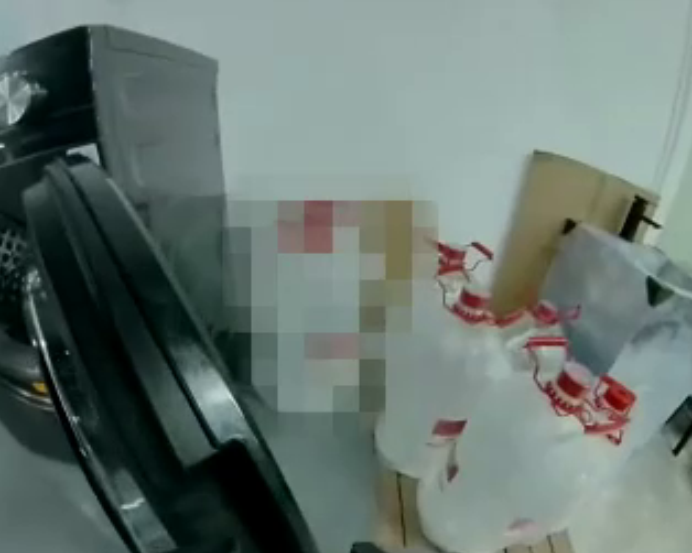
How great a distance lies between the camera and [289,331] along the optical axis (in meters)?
0.758

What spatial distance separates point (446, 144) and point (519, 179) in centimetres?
27.8

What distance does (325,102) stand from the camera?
1016 mm

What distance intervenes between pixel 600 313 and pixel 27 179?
1.303 metres

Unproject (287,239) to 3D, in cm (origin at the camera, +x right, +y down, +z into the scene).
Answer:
(-12.0, -8.1, 70.7)

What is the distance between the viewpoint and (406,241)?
46.36 inches

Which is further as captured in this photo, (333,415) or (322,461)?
(333,415)

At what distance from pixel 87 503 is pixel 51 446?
180 mm

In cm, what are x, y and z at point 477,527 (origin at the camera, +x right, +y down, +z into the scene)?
(29.3, 49.2, 54.0)

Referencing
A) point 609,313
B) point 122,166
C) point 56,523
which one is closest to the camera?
point 122,166

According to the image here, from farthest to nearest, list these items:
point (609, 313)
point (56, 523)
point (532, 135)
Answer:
1. point (532, 135)
2. point (609, 313)
3. point (56, 523)

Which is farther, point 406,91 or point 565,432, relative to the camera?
point 406,91

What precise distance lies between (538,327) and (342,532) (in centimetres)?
74.4

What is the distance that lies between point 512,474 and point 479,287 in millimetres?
360

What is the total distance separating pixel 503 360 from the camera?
61.8cm

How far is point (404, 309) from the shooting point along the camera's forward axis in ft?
2.682

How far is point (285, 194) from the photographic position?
1119mm

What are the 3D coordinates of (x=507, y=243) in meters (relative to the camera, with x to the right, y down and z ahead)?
(0.586, -0.139, 1.213)

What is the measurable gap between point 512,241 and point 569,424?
34.14 inches

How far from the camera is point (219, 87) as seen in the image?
3.204ft

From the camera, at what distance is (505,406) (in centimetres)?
52.6

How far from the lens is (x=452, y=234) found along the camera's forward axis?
1208 mm

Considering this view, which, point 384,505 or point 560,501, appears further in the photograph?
point 384,505
